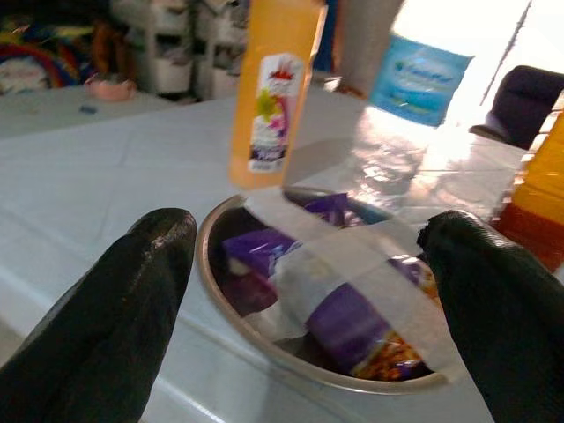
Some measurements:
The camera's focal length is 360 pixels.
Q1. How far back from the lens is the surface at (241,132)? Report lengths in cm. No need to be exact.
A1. 28 cm

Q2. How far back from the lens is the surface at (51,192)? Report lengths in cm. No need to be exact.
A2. 25 cm

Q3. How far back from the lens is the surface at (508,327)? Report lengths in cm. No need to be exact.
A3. 7 cm

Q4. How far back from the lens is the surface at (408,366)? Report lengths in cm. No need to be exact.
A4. 15 cm

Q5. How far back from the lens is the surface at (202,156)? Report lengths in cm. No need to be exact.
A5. 35 cm

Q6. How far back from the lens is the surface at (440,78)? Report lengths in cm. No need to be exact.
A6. 23 cm

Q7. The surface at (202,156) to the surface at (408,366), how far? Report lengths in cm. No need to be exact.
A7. 27 cm

